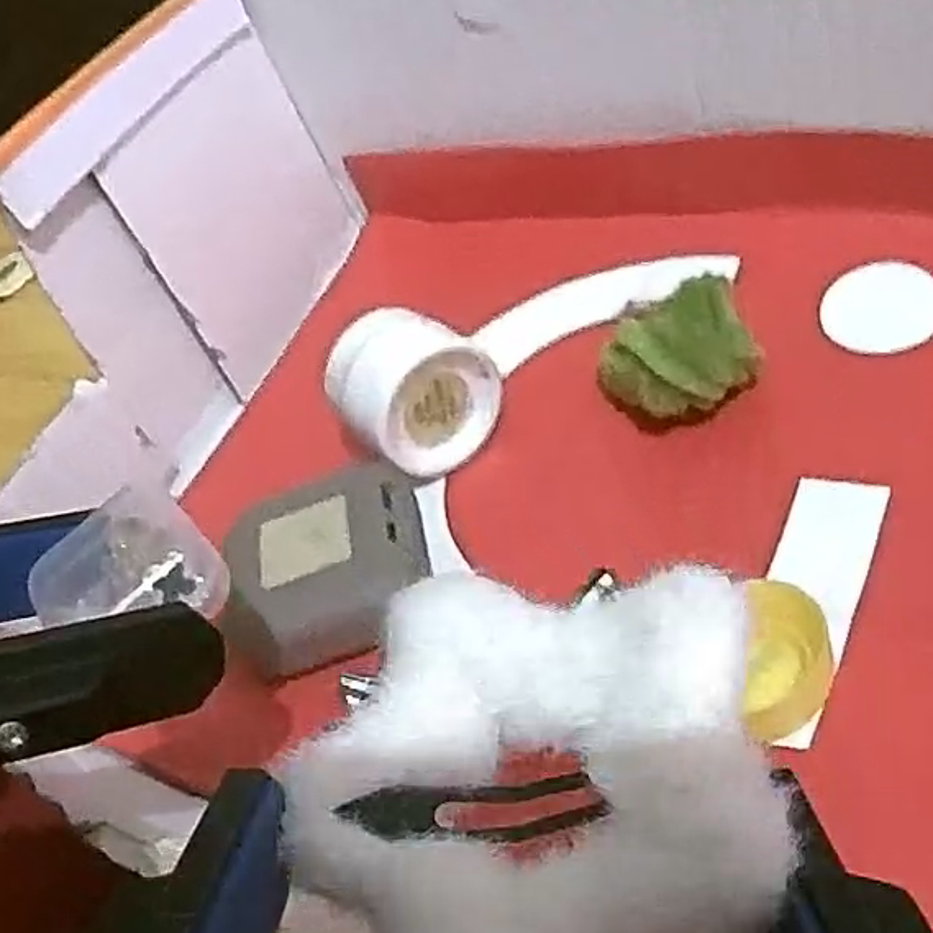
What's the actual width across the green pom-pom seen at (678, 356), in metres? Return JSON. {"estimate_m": 0.036}
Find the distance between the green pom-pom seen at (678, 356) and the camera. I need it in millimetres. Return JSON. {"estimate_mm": 222}
